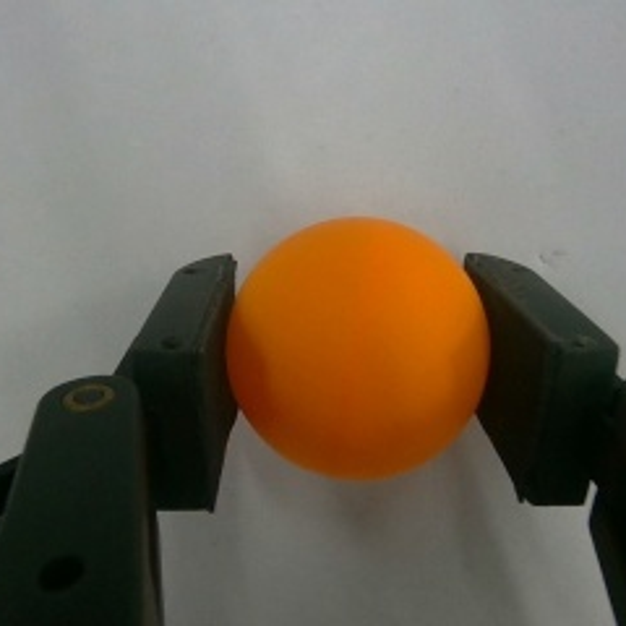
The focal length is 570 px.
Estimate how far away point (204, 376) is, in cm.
7.5
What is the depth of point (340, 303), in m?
0.080
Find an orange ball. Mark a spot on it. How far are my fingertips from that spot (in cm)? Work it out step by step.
Where the fingertips would meet: at (354, 345), depth ≈ 11.2 cm
Orange ball: at (358, 345), depth ≈ 7.9 cm
Ahead = object depth − fingertip depth = 7.9 − 11.2 = -3.3 cm
Right of the fingertips ≈ -0.2 cm
Down from the fingertips ≈ -0.2 cm
Straight-line distance = √(ahead² + right² + down²) = √((-3.3)² + (-0.2)² + (-0.2)²) = 3.3 cm
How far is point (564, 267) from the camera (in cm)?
10.9
